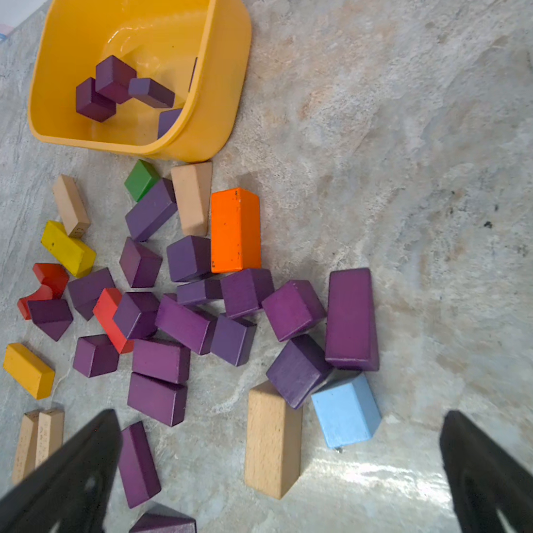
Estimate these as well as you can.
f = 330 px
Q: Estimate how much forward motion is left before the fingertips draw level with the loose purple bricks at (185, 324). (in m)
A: 0.175m
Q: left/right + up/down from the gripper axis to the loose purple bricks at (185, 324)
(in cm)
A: 9.6cm to the left / 11.0cm down
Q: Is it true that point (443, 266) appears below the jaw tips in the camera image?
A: no
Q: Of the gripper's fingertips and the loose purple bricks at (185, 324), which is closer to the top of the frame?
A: the loose purple bricks at (185, 324)
